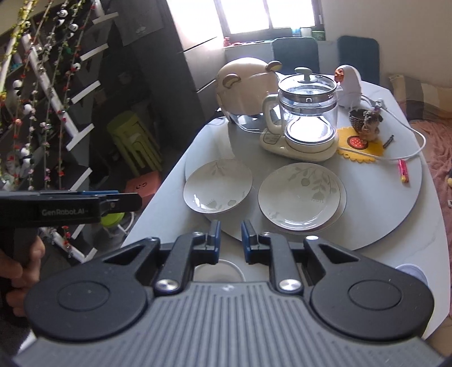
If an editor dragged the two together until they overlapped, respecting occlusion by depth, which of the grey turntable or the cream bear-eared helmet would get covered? the cream bear-eared helmet
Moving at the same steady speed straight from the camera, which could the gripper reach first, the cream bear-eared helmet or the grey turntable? the grey turntable
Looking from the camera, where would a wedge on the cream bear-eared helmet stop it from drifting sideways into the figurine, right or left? right
